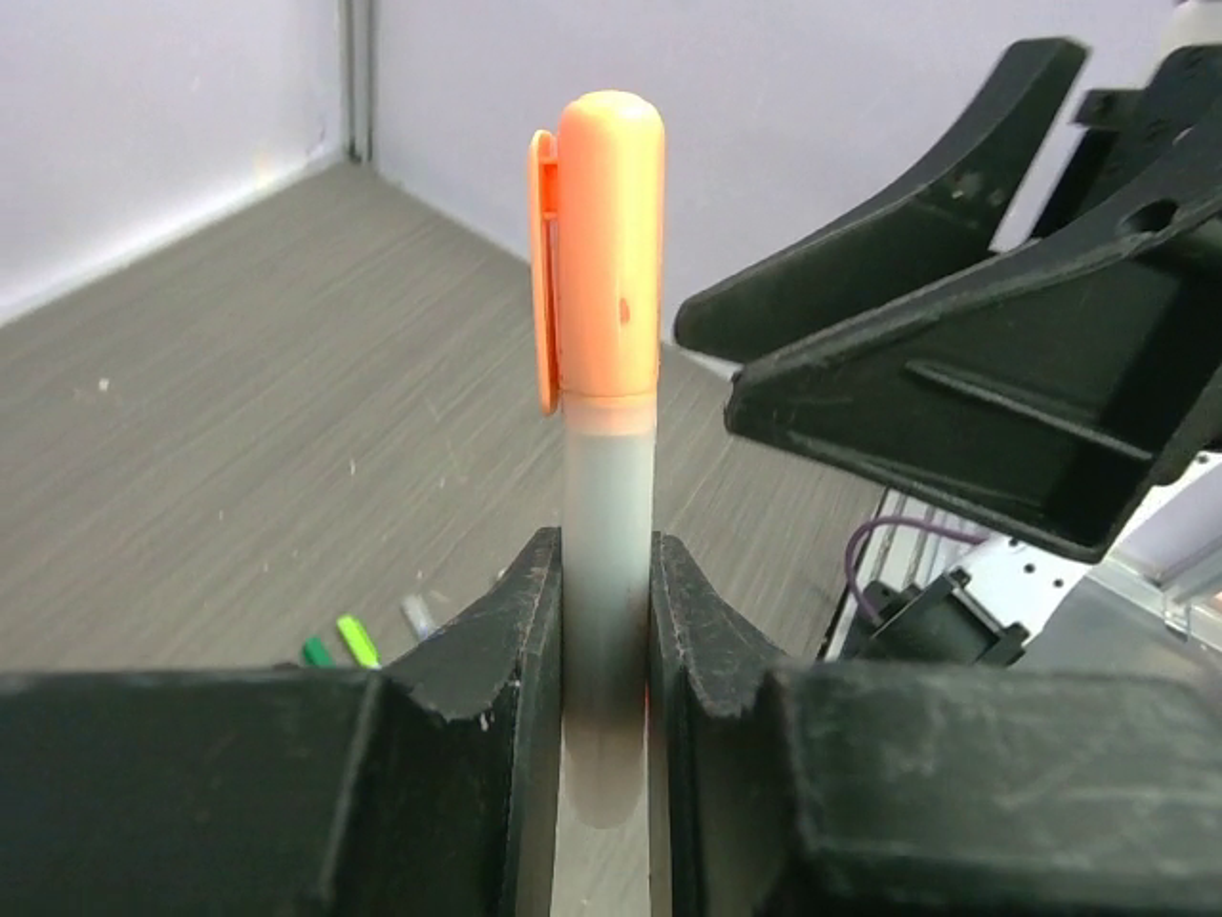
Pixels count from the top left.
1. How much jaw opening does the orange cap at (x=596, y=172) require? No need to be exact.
~0.02 m.
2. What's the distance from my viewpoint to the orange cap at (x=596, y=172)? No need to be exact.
~0.10 m.
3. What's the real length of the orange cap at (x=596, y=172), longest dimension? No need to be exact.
~0.04 m.
